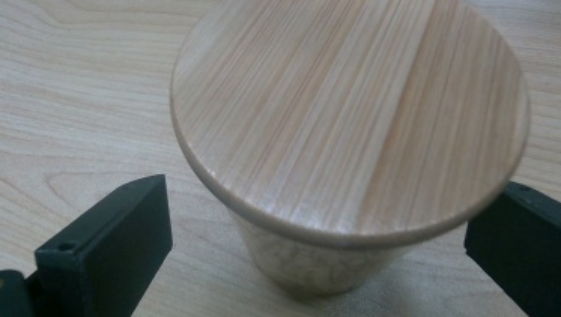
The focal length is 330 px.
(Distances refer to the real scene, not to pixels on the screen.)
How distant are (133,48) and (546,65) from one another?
0.230m

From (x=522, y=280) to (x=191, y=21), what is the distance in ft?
0.651

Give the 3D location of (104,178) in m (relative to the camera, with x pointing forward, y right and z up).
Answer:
(0.149, -0.080, -0.009)

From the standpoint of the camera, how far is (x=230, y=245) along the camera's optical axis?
0.436 feet

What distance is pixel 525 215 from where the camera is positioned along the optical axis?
72 millimetres

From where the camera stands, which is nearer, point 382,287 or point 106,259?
point 106,259

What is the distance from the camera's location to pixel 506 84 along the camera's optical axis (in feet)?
0.195

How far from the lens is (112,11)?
8.02 inches

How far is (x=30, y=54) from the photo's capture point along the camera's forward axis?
18.7 centimetres

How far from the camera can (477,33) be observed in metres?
0.066

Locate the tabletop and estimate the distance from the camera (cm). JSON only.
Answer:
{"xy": [60, 81], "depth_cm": 17.8}

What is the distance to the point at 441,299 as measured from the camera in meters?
0.121

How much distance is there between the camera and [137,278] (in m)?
0.075

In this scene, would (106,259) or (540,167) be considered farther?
(540,167)

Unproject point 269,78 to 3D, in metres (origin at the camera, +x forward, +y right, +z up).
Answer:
(0.061, -0.002, 0.015)

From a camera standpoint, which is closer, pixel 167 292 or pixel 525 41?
pixel 167 292

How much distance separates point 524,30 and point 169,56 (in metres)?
0.206

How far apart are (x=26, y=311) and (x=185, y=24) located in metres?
0.178
